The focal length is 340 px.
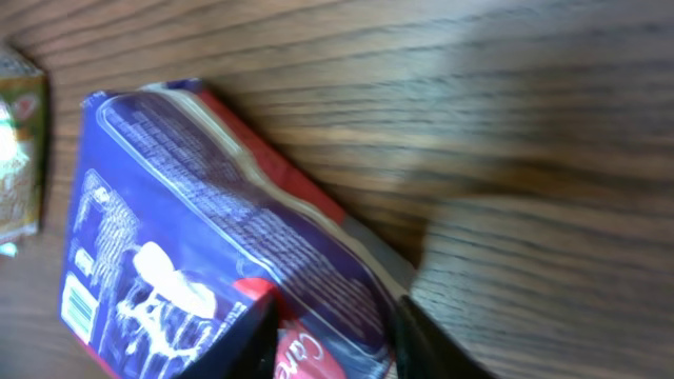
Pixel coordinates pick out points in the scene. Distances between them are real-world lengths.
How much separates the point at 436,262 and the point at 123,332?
0.116m

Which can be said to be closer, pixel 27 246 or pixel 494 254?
pixel 494 254

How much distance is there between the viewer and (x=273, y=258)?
0.291 feet

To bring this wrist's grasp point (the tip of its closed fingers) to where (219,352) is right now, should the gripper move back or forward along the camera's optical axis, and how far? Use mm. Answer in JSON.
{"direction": "back", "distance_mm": 32}

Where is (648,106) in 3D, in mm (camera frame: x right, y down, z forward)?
(85, -22, 91)

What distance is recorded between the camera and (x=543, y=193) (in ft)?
0.353

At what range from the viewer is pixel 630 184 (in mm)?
98

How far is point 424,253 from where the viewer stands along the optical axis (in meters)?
0.131

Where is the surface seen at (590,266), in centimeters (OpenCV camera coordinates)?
(8.3, 2.6, 10.9)

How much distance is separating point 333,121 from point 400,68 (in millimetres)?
31

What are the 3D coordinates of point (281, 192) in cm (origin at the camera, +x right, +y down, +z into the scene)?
(-1.6, 0.1, 10.8)

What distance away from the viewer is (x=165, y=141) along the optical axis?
0.329ft

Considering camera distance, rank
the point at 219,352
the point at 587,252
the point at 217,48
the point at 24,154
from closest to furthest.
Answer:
the point at 219,352
the point at 587,252
the point at 217,48
the point at 24,154

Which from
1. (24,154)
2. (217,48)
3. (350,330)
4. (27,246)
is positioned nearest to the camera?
(350,330)

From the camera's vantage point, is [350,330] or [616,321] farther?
[616,321]

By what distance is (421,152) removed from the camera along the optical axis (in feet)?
0.390

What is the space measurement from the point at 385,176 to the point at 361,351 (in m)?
0.063

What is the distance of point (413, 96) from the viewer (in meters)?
0.114

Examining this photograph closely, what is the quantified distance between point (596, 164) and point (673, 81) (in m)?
0.026

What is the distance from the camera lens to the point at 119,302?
116 mm

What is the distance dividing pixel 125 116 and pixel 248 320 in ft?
0.232

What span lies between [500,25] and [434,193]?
5.6cm

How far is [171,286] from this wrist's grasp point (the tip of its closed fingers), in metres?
0.049

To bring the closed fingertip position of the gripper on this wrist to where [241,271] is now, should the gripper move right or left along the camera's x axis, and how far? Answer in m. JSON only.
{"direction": "left", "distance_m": 0.024}

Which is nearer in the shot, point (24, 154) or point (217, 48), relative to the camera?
point (217, 48)

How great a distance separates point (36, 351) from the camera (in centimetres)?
32.9

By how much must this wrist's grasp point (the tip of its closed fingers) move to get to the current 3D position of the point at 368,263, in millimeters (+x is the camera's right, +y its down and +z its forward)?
(10, -13, 4)
